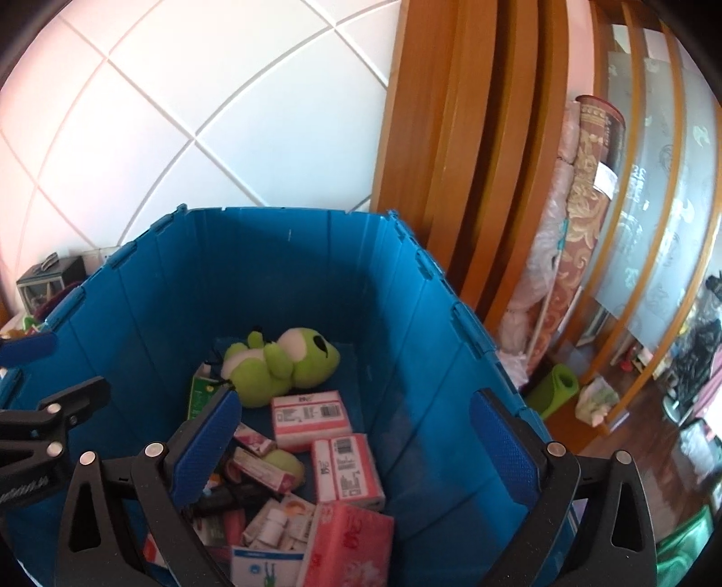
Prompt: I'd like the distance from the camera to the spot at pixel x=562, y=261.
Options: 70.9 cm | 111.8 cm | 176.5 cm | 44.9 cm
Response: 70.9 cm

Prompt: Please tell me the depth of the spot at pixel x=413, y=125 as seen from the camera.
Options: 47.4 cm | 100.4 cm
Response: 47.4 cm

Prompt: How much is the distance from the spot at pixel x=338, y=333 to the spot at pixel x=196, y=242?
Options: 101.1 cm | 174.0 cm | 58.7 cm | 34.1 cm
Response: 34.1 cm

